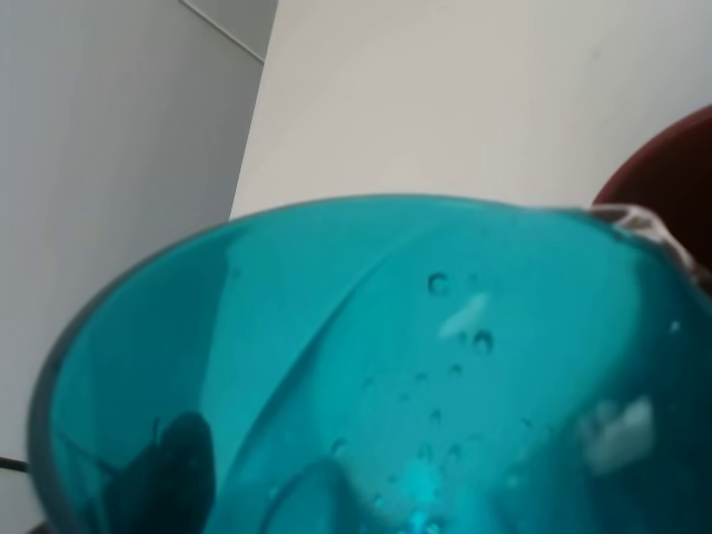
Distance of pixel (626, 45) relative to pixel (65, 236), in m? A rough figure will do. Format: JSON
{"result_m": 0.38}
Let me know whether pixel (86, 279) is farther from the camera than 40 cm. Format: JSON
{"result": true}
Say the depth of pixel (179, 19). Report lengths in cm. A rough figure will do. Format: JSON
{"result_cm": 54}
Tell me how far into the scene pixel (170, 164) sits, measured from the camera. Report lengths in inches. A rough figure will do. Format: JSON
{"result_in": 21}
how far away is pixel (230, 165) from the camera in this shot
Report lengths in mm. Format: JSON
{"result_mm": 585}
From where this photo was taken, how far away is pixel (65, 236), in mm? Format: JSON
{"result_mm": 474}
